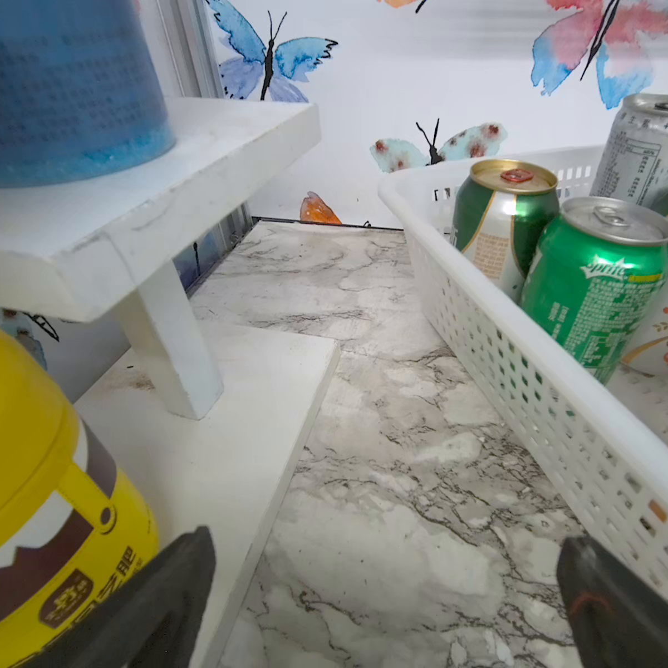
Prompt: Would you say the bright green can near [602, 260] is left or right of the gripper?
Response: Right

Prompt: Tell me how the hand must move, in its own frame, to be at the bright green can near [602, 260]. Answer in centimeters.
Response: 10.5cm to the right, 3.9cm up and 11.4cm forward

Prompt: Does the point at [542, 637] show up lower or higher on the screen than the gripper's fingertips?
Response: Lower

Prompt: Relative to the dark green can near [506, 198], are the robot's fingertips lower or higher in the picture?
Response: Lower

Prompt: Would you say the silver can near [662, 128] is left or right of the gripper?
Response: Right

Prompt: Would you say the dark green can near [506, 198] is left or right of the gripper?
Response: Right

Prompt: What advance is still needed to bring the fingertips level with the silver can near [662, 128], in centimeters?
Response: 20.0cm

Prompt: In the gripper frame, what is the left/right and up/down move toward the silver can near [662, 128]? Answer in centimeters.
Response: 17.3cm to the right and 9.3cm up

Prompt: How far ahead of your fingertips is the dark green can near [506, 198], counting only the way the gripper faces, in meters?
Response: 0.169m

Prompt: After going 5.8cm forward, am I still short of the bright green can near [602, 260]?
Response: Yes

